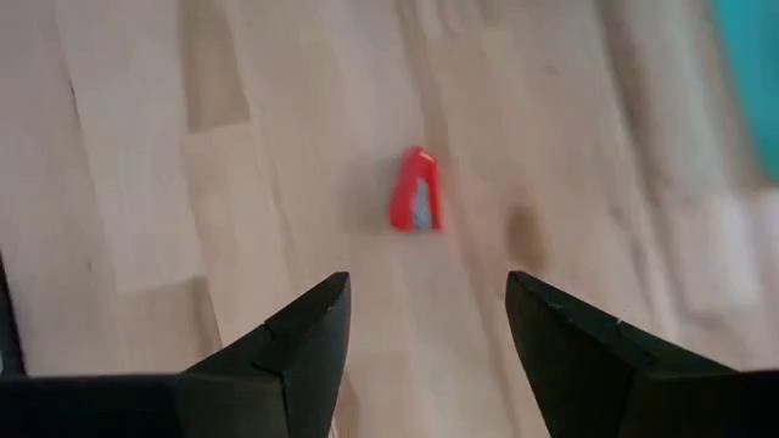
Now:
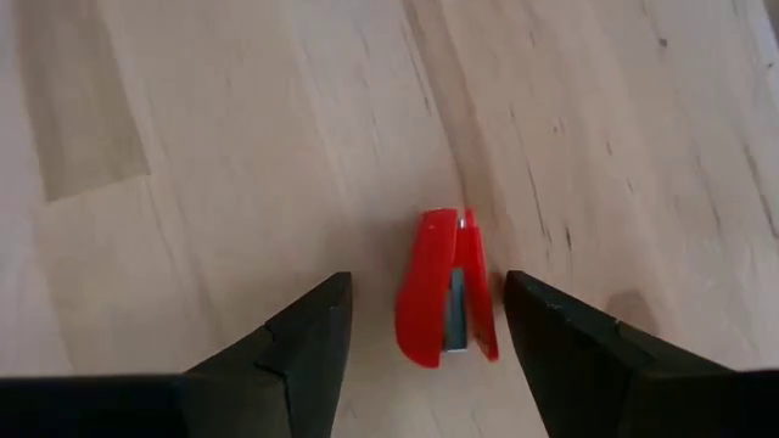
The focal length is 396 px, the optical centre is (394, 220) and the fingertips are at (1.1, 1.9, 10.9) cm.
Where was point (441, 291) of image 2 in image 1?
[414, 199]
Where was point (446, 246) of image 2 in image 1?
[418, 175]
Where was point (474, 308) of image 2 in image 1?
[431, 203]
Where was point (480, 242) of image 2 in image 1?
[436, 170]
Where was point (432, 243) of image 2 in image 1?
[410, 174]
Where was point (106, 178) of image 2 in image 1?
[228, 120]
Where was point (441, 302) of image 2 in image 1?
[414, 204]
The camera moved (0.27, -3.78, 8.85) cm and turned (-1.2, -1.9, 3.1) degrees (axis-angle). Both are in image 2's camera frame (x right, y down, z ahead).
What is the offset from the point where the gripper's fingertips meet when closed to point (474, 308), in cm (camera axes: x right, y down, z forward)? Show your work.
In image 1: (431, 203)
Lens distortion: small
Corrected for the turn = (431, 203) rotated by (1.2, 1.9, -3.1) degrees = (443, 192)
Disparity in y = 192 − 308 = -116 px
Pixels from centre = 192 − 220 = -28 px
Depth = (focal length × move down − pixels from centre × move ahead) / disparity = (396 × (-3.78) − (-28) × 8.85) / (-116) = (-1496.88 − (-247.8)) / (-116) = -1249.08 / (-116) = 10.8 cm
Right of the camera = (x − centre x) × depth / focal length = (474 − 394) × 10.8 / 396 = 2.2 cm
Down from the camera = (y − centre y) × depth / focal length = (308 − 220) × 10.8 / 396 = 2.4 cm
From the fingertips = (right, down, depth) − fingertips = (2.2, 2.4, 10.8) − (1.1, 1.9, 10.9) = (1.1, 0.5, -0.1) cm
Would the fingertips close on that exact spot? yes
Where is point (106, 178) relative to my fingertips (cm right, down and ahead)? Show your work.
In image 1: (228, 120)
Lens distortion: small
Corrected for the turn = (228, 120) rotated by (1.2, 1.9, -3.1) degrees = (237, 121)
Disparity in x = 237 − 106 = 131 px
Pixels from centre = 237 − 394 = -157 px
Depth = (focal length × move right − pixels from centre × move ahead) / disparity = (396 × 0.27 − (-157) × 8.85) / 131 = (106.92 − (-1389.45)) / 131 = 1496.37 / 131 = 11.4 cm
Right of the camera = (x − centre x) × depth / focal length = (106 − 394) × 11.4 / 396 = -8.3 cm
Down from the camera = (y − centre y) × depth / focal length = (178 − 220) × 11.4 / 396 = -1.2 cm
From the fingertips = (right, down, depth) − fingertips = (-8.3, -1.2, 11.4) − (1.1, 1.9, 10.9) = (-9.4, -3.1, 0.5) cm
Would the fingertips close on that exact spot? no
